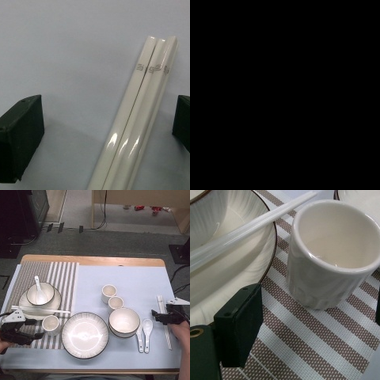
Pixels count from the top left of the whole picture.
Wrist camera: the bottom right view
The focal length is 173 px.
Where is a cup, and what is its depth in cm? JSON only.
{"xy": [334, 249], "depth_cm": 15.7}
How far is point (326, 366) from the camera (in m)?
0.136
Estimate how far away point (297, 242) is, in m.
0.101
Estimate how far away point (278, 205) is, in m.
0.214
